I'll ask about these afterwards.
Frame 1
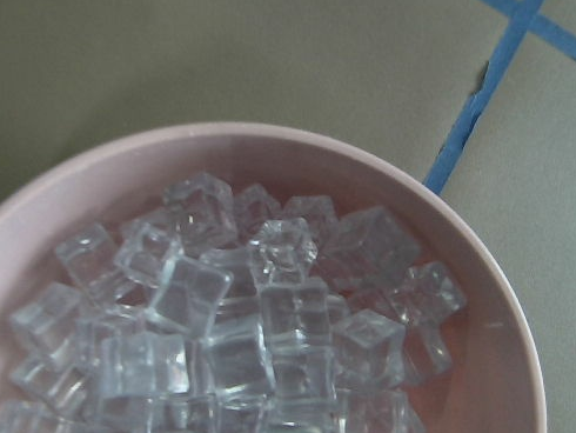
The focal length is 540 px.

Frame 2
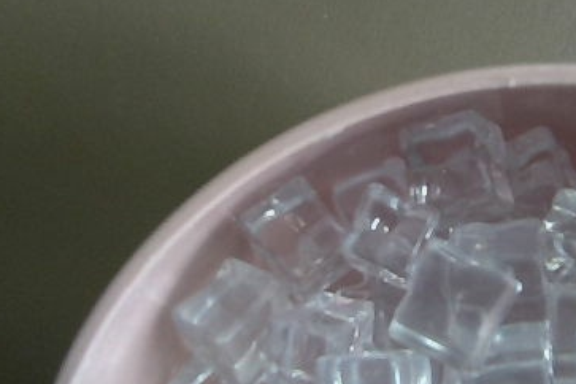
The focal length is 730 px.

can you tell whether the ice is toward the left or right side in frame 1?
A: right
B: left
B
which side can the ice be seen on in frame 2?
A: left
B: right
B
